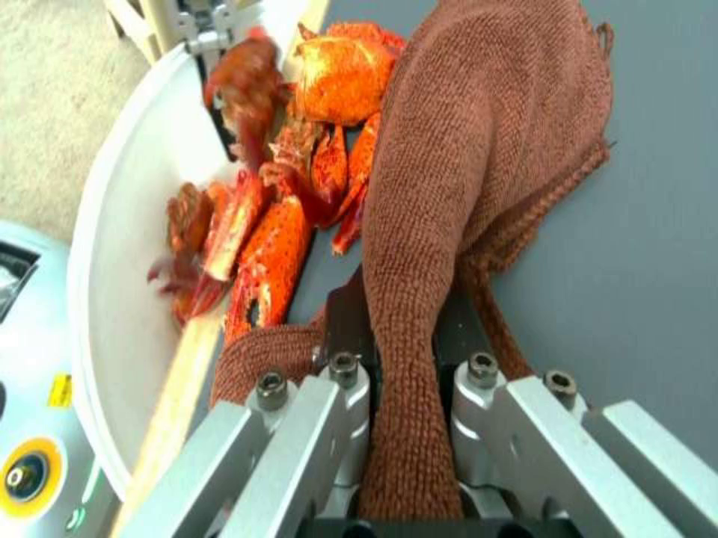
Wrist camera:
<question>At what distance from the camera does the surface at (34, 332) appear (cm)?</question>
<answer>About 53.4 cm from the camera.</answer>
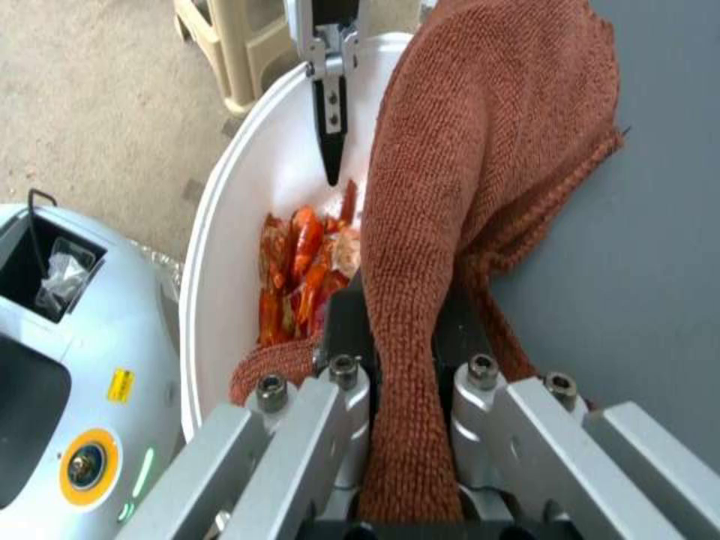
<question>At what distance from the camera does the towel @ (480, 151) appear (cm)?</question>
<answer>About 12.1 cm from the camera.</answer>
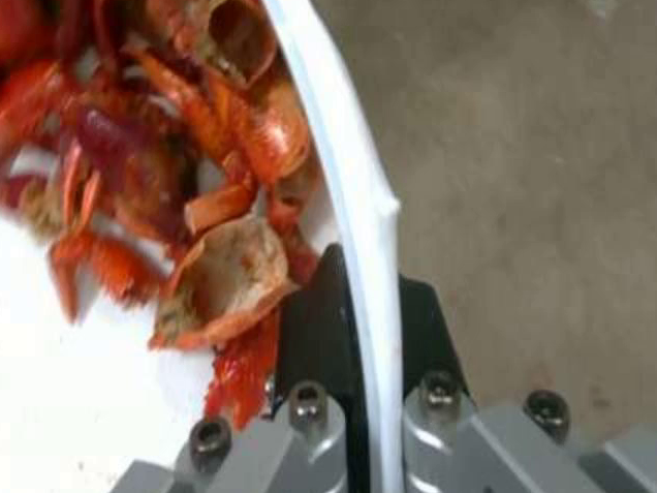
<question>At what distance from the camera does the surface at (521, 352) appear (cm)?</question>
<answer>About 73.0 cm from the camera.</answer>
